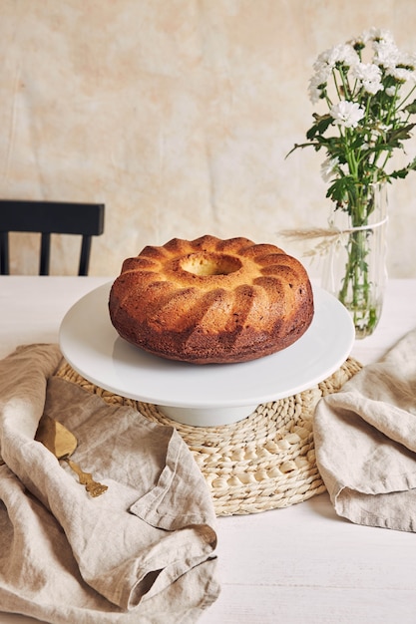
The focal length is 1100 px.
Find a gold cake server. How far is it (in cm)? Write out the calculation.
Pixel: (65, 451)
Opposite edges: (41, 418), (99, 495)
Size in the image = √((99 - 41)² + (495 - 418)²) = 96 px
Actual size ≈ 10.6 cm
Depth = focal length · actual size / size in the image = 1100 · 10.6 / 96 = 121.5 cm
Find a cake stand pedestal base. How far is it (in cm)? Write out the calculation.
Pixel: (208, 415)
Opposite edges: (165, 415), (253, 411)
Size in the image = √((253 - 165)² + (415 - 411)²) = 88 px
Actual size ≈ 10.1 cm
Depth = focal length · actual size / size in the image = 1100 · 10.1 / 88 = 126.2 cm
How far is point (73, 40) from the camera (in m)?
1.930
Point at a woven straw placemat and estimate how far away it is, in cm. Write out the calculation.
Pixel: (251, 448)
Opposite edges: (57, 373), (314, 457)
Size in the image = √((314 - 57)² + (457 - 373)²) = 270 px
Actual size ≈ 29.7 cm
Depth = focal length · actual size / size in the image = 1100 · 29.7 / 270 = 121.0 cm
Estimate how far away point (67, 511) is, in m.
1.082
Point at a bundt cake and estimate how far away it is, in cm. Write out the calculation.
Pixel: (210, 301)
Opposite edges: (109, 301), (312, 299)
Size in the image = √((312 - 109)² + (301 - 299)²) = 203 px
Actual size ≈ 22.5 cm
Depth = focal length · actual size / size in the image = 1100 · 22.5 / 203 = 121.9 cm
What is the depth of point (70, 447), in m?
1.202
